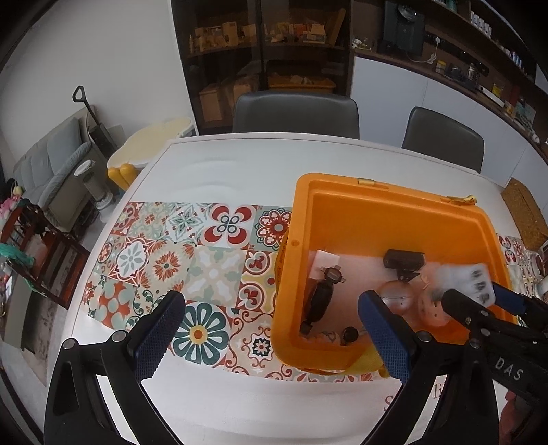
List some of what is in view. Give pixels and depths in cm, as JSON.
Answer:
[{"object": "patterned mat", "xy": [188, 260], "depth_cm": 33.8}, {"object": "black box", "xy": [404, 258], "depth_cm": 27.0}, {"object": "white card", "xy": [324, 260], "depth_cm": 28.7}]

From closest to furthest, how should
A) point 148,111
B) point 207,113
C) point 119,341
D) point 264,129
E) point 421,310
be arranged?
point 119,341 < point 421,310 < point 264,129 < point 207,113 < point 148,111

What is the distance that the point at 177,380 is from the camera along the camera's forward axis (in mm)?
221

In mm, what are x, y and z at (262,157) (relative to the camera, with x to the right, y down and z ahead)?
(-23, -188, 500)

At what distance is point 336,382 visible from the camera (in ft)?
0.711

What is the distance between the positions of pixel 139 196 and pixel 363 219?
494 mm

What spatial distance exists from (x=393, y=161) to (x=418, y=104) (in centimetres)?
64.0

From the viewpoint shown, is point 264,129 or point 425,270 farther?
point 264,129

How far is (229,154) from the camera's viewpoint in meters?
0.518

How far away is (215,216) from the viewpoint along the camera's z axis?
0.392m

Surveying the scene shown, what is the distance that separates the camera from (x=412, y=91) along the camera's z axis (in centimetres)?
66.7

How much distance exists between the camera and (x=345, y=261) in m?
0.309

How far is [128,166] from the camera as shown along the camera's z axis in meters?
0.991

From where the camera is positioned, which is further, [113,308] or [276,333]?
[113,308]

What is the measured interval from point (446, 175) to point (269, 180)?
53.6 cm

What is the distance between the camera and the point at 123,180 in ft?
3.453

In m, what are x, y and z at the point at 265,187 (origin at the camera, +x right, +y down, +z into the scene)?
(-0.013, -0.096, 0.434)

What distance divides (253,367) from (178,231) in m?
0.276
